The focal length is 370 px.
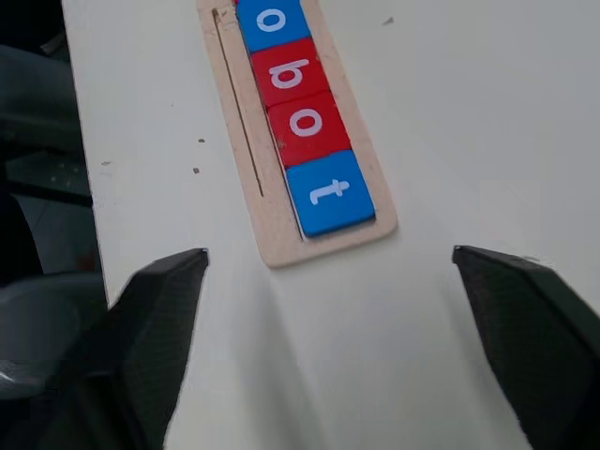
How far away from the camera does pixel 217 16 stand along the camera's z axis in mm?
189

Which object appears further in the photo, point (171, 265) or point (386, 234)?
point (386, 234)

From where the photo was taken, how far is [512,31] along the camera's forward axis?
18.9cm

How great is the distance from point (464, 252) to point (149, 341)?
81 mm

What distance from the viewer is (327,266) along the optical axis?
162mm

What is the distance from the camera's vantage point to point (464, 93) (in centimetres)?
18.2

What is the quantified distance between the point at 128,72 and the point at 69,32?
4.6 cm

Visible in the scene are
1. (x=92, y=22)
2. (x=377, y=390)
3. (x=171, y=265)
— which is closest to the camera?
(x=171, y=265)

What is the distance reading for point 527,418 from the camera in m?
0.07

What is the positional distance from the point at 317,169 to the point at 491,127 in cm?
8.9

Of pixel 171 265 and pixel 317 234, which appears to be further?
pixel 317 234

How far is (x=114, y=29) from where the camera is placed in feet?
0.65

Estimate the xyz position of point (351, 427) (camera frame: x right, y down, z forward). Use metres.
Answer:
(0.022, 0.081, 0.146)

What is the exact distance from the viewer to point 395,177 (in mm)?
172

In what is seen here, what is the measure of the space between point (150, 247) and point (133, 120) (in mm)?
67

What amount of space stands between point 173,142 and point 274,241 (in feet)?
0.23

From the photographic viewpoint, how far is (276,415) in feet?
0.49

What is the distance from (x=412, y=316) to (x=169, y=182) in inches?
4.96

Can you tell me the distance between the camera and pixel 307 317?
0.16 metres

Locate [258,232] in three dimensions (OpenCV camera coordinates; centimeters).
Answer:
(-1.6, 0.3, 16.5)

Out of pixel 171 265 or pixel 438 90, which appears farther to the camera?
pixel 438 90

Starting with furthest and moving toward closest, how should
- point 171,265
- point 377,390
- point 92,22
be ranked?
point 92,22 > point 377,390 > point 171,265

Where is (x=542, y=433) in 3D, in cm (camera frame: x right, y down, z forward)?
(4.7, 4.0, 6.9)
